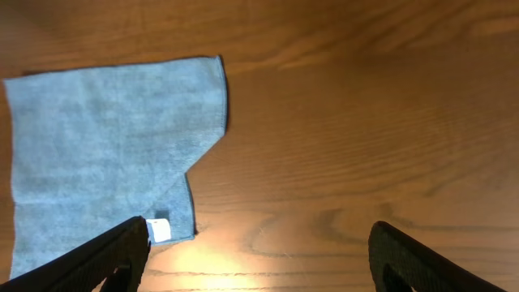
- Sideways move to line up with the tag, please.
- Roughly 0.124 metres to the left.
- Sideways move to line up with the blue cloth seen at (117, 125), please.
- Roughly 0.184 metres to the left.
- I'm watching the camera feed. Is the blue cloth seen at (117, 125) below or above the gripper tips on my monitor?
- The blue cloth seen at (117, 125) appears above the gripper tips in the 2D image.
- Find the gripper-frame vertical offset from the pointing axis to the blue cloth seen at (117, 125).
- Move the gripper 0.048 metres down.
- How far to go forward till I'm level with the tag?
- 0.189 metres from the fingertips.
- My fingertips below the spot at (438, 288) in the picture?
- No.
